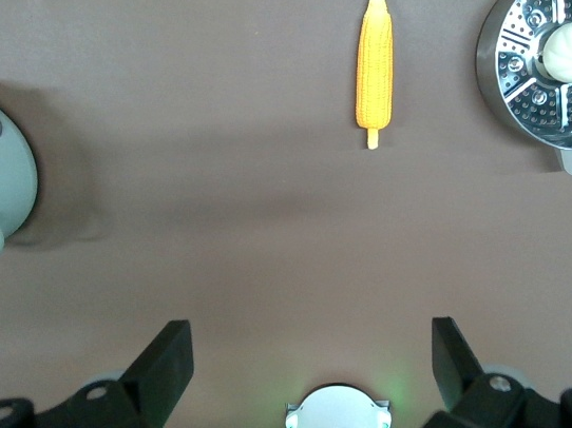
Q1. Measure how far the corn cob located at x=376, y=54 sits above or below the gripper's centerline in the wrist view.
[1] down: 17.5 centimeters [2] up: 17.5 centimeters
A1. 2

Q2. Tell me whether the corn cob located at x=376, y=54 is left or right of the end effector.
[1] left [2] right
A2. 2

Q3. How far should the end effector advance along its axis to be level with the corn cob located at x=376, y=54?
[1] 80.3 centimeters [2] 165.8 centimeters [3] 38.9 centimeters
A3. 3

